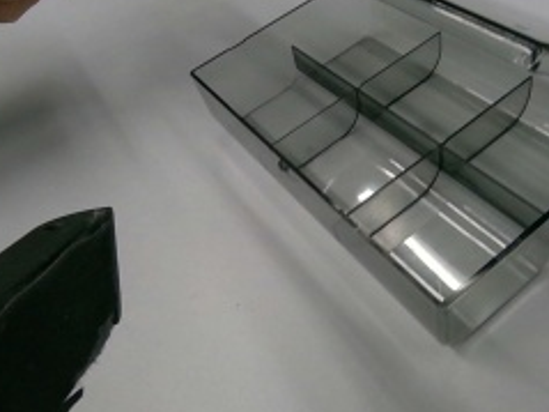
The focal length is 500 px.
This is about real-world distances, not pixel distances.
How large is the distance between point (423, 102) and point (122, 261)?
0.586 ft

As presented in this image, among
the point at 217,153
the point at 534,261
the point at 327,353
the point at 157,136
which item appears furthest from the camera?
the point at 157,136

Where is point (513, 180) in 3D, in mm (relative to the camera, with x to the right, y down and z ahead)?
(109, -12, 220)

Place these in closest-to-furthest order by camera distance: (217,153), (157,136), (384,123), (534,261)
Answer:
(534,261), (384,123), (217,153), (157,136)

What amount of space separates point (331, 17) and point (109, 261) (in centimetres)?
24.7

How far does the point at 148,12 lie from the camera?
1.377 feet

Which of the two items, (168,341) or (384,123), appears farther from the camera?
(384,123)

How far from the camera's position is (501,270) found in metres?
0.162

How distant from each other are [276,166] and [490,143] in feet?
0.343

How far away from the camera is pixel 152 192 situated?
284mm

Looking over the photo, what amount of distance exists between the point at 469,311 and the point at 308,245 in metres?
0.085

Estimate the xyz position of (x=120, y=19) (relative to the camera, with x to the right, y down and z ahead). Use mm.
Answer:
(-130, -158, 425)

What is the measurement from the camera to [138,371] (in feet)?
0.718

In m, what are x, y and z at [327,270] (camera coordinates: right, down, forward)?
(0.024, 0.028, 0.222)

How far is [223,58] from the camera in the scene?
0.878 ft

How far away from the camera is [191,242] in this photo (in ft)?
0.832

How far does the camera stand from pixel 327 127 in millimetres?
256

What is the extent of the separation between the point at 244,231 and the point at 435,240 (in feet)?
0.300

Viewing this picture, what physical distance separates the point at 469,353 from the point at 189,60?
269mm

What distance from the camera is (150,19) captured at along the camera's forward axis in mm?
411

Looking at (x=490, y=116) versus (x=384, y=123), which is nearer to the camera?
(x=490, y=116)

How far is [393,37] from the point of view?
302 mm

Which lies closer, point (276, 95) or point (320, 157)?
point (320, 157)
